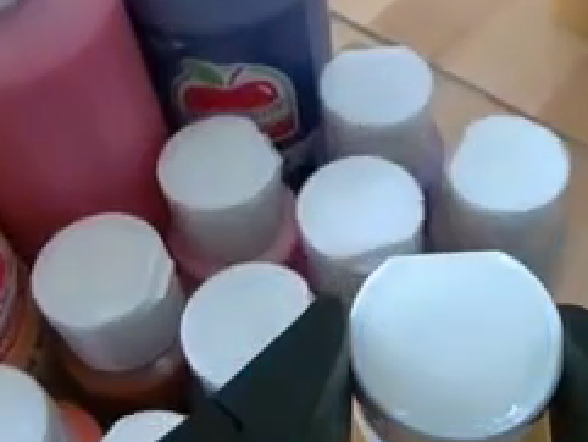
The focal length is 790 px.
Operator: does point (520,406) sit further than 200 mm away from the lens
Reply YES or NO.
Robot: NO
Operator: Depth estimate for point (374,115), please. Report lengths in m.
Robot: 0.183 m
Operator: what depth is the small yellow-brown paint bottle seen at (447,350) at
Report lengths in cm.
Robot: 9.5 cm
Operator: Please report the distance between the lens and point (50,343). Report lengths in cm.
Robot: 18.6 cm
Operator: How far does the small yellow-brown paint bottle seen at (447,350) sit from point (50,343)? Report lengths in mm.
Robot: 117 mm
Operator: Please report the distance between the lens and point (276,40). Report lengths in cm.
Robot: 18.0 cm
